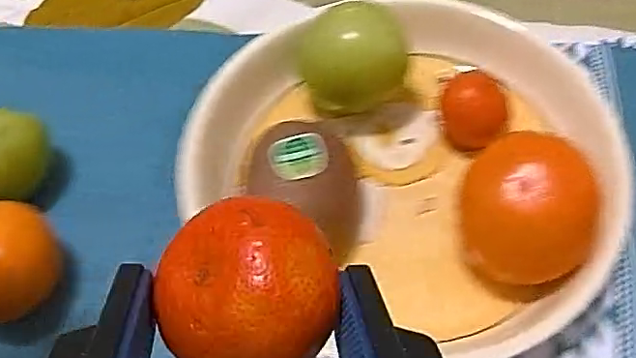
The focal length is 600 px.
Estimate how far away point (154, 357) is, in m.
0.240
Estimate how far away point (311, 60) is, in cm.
28.1
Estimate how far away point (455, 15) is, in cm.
29.6
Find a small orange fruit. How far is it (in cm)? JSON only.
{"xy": [474, 108], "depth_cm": 25.5}
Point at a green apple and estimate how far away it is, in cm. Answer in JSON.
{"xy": [0, 152], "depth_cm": 27.6}
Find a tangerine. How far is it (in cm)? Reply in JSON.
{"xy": [246, 289], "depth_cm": 10.3}
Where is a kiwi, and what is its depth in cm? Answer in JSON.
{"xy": [304, 181], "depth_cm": 23.3}
